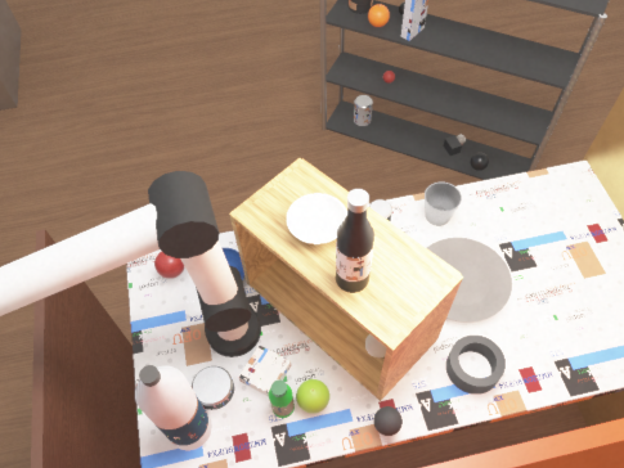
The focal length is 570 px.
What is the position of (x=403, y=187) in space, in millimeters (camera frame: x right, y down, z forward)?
(359, -182, 2265)

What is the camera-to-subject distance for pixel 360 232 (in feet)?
2.82

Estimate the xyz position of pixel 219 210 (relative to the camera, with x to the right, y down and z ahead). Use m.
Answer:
(-0.357, -0.090, 2.224)

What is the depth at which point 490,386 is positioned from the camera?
1129 millimetres

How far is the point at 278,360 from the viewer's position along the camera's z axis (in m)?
1.18

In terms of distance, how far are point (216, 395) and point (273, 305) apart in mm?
242

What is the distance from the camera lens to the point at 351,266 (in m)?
0.92

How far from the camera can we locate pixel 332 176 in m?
2.30

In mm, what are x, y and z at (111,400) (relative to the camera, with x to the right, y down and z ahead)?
(-518, 430, 1452)

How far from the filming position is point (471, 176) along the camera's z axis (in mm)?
2285

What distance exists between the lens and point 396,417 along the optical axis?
108.4cm

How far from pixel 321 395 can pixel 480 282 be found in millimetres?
464

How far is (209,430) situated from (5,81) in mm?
2053

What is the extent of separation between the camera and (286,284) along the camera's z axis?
1301 mm

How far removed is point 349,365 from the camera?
1.19 m

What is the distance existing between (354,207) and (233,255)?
58.6 cm

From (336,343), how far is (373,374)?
0.10 metres

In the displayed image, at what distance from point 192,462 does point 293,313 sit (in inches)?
14.68
